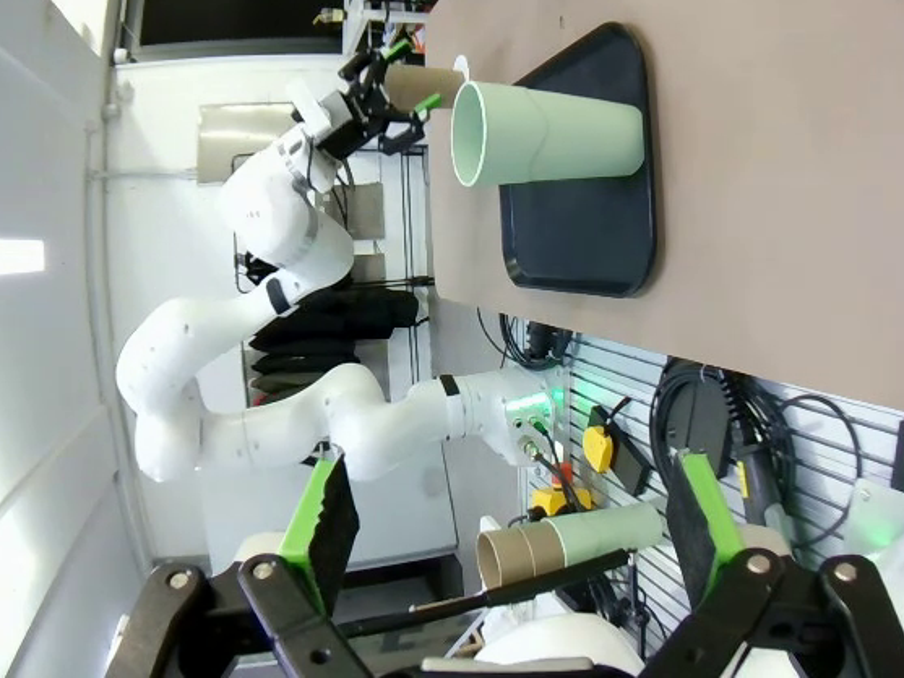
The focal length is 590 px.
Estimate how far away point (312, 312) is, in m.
3.779
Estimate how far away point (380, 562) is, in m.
4.555
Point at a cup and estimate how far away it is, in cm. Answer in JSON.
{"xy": [513, 133], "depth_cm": 43.9}
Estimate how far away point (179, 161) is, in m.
3.628
